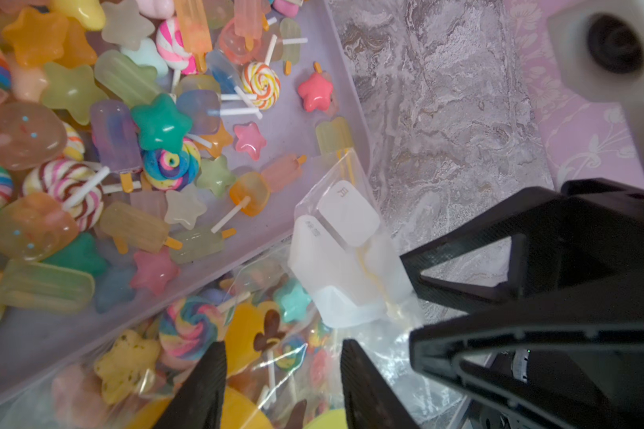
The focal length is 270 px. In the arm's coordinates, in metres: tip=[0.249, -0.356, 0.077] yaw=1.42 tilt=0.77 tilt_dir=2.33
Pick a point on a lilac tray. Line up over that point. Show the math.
Lilac tray: at (38, 340)
Where the gripper would land: (258, 332)
Offset right in the image ≈ -0.079 m
Offset up in the image ≈ 0.000 m
Image right, in the arm's axes = (cos(yaw), sin(yaw)) = (cos(1.42), sin(1.42)) = (0.150, 0.989)
Image up, in the arm's axes = (-sin(yaw), cos(yaw)) = (-0.989, 0.150)
Move = offset right × image right + offset up × image up = -0.079 × (0.150, 0.989) + 0.000 × (-0.989, 0.150) = (-0.012, -0.078) m
Goal = tip + move = (0.249, -0.356) + (-0.012, -0.078) = (0.237, -0.434) m
Length of the move = √((-0.012)² + (-0.078)²) = 0.079 m
Lined up before the move (within 0.02 m)? 0.079 ≥ 0.02, so no
